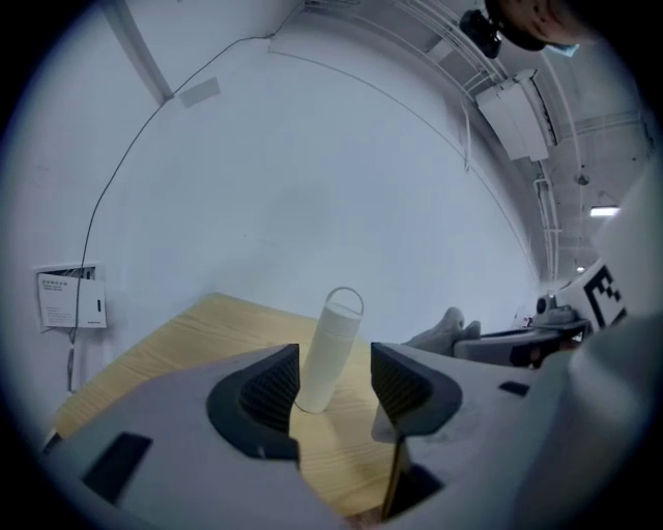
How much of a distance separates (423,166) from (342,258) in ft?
2.48

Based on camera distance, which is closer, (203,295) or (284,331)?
(284,331)

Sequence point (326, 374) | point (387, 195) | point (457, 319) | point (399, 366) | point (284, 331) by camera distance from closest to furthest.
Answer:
point (399, 366)
point (457, 319)
point (326, 374)
point (284, 331)
point (387, 195)

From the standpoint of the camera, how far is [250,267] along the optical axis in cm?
55.7

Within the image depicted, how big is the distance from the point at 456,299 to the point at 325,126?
129.9cm

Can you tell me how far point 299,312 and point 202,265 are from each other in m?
0.43

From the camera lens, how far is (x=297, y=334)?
45.1 centimetres

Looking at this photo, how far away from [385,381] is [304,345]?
1.209 feet

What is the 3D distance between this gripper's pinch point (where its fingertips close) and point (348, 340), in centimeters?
9.4

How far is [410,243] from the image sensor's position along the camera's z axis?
75.2 cm

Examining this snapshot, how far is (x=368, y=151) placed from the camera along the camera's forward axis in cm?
65.7

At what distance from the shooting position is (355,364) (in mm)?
375

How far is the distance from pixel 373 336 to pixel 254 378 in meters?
0.77

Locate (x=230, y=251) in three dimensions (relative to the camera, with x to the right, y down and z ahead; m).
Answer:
(-0.388, -0.054, 0.531)

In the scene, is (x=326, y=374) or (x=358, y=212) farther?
(x=358, y=212)

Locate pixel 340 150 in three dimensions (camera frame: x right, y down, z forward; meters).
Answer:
(0.036, -0.527, 0.620)

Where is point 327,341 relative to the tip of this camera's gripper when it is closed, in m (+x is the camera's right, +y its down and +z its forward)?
(-0.014, 0.045, 0.079)

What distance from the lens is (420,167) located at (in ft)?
2.47

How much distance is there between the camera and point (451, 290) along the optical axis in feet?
2.88

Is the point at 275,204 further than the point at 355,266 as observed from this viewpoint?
No

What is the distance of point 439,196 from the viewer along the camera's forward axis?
0.80 metres

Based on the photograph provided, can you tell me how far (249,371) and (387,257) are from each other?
0.73 m

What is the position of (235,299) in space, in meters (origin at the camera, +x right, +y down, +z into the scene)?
(-0.367, 0.131, 0.529)

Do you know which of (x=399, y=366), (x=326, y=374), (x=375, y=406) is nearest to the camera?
(x=399, y=366)

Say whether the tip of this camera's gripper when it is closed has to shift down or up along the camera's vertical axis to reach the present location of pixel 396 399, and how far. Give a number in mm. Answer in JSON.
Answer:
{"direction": "down", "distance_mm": 28}

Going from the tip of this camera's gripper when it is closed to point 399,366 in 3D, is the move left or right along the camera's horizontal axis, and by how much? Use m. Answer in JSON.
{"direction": "right", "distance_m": 0.030}

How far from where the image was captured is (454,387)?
43 millimetres
